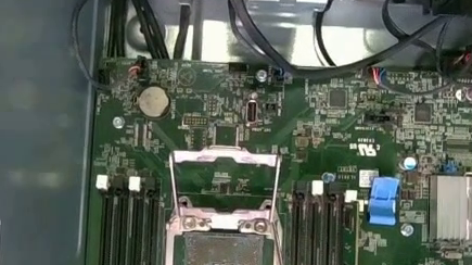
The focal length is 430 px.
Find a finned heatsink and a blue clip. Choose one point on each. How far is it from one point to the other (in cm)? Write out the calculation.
Finned heatsink: pixel (468, 205), depth ≈ 27.3 cm
Blue clip: pixel (384, 201), depth ≈ 28.1 cm
Gap across the image ≈ 5.1 cm
Depth gap = 28.1 - 27.3 = 0.8 cm
Straight-line distance = sqrt(gap across the image^2 + depth gap^2) = sqrt(5.1^2 + 0.8^2) = 5.2 cm
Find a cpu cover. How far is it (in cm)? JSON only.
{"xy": [225, 177], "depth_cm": 28.6}
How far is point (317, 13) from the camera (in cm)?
30.3
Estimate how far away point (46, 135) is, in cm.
22.1
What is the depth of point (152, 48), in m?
0.302
